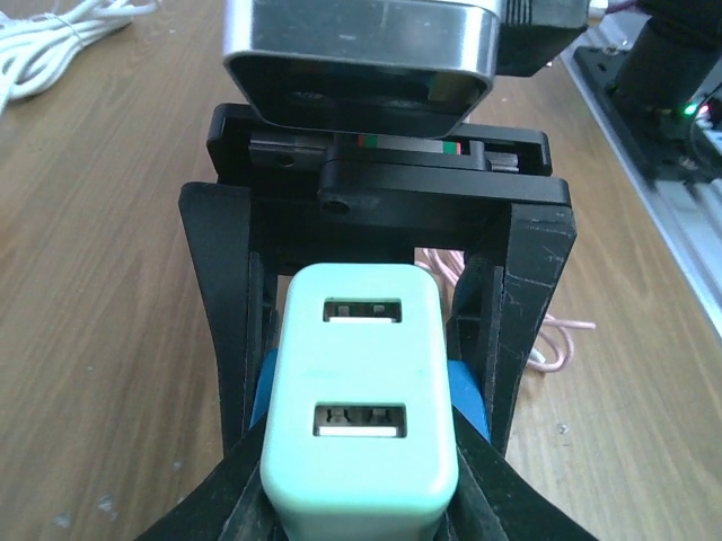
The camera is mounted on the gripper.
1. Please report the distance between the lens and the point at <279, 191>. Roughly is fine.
5in
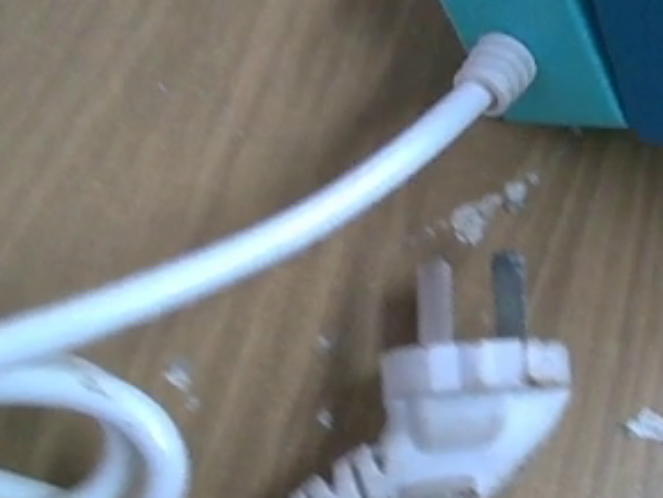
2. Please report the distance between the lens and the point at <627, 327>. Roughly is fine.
7in
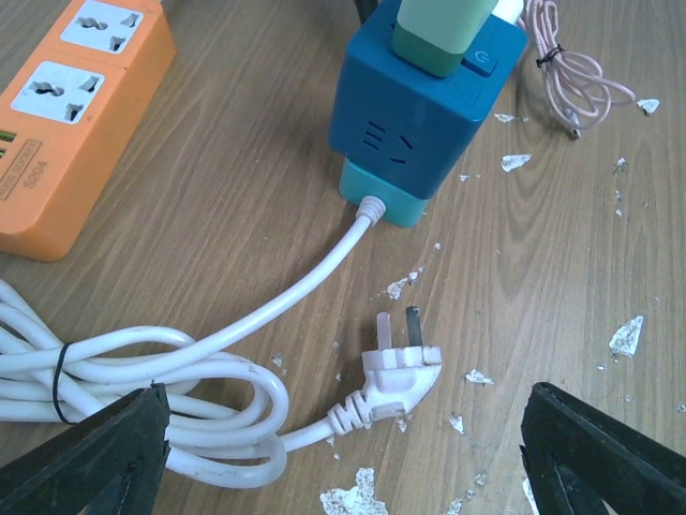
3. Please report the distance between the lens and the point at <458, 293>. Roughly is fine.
9in
